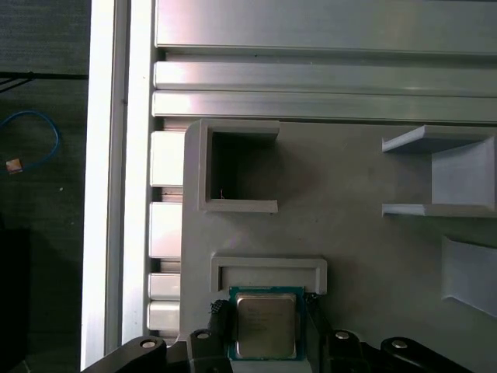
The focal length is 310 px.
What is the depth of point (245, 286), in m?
0.157
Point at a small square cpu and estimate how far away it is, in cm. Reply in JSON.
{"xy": [269, 312], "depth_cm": 15.1}
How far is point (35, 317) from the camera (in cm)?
101.1
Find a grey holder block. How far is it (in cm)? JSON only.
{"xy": [227, 140], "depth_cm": 14.7}
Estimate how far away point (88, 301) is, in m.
0.172
